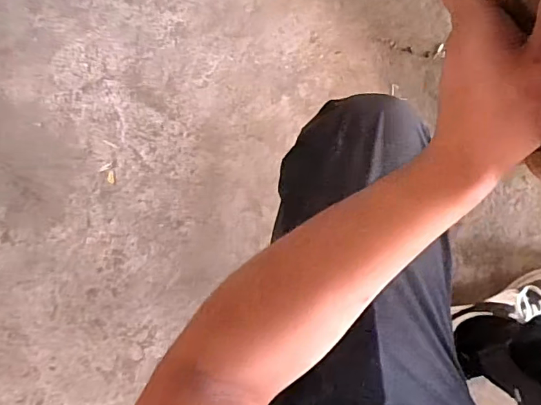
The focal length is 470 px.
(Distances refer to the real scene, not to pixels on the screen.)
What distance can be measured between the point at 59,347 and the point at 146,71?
47.8cm

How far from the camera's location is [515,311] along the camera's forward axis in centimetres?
63.5

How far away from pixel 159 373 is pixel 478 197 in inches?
9.15

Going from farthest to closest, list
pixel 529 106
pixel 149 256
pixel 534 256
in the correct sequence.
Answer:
pixel 149 256 > pixel 534 256 > pixel 529 106

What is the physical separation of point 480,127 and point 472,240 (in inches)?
21.42

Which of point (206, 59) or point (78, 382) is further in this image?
point (78, 382)

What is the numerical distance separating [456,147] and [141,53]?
25.12 inches

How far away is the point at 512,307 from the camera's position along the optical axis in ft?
2.11

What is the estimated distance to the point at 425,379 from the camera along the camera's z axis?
1.409ft

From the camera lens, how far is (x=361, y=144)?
18.27 inches

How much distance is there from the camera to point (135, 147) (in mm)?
782

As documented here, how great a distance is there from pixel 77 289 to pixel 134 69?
37.1 centimetres

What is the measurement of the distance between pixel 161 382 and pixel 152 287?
500 mm

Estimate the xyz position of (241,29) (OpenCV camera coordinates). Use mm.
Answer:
(-47, -285, 741)

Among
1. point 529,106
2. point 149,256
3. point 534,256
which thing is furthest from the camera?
point 149,256

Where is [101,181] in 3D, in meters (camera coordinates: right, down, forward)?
(-0.274, -0.040, 0.800)

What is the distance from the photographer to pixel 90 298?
2.721ft

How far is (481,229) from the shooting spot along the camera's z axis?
718 mm

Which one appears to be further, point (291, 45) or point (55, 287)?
point (55, 287)

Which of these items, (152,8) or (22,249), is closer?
(152,8)

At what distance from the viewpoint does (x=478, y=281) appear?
736 mm

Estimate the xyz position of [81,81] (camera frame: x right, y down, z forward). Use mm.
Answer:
(-306, -202, 779)

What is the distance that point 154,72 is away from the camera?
0.76 m
